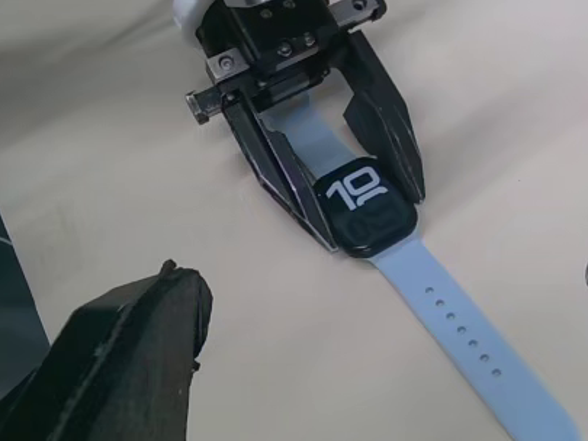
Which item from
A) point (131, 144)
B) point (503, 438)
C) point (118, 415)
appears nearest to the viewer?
point (118, 415)

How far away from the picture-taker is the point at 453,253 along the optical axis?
22.3 centimetres

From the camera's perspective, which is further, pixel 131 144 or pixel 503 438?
pixel 131 144

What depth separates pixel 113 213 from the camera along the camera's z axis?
27.1 centimetres

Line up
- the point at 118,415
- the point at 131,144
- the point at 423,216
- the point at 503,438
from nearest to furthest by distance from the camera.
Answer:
1. the point at 118,415
2. the point at 503,438
3. the point at 423,216
4. the point at 131,144

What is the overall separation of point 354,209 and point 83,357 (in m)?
0.17

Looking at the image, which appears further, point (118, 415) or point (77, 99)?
point (77, 99)

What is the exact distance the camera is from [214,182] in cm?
26.6

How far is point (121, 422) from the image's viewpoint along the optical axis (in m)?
0.07

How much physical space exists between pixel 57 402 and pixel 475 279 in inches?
7.12

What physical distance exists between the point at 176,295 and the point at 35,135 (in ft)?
0.84

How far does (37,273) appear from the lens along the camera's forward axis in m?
0.27

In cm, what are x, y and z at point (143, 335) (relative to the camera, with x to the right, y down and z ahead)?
(-1.9, 1.5, 7.4)

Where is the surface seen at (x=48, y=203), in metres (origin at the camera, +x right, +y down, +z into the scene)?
(-0.118, -0.008, 0.285)

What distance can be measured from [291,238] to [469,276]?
74 mm

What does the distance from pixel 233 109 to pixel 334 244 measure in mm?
70

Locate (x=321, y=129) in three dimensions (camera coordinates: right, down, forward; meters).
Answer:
(0.013, -0.042, 0.268)

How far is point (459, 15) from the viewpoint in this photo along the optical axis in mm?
289

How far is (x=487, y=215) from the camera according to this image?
228 millimetres

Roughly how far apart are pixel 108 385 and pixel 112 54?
0.984 feet

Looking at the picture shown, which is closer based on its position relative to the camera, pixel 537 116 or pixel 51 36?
pixel 537 116

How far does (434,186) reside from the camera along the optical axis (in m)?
0.24

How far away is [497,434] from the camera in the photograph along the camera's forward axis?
0.18 meters
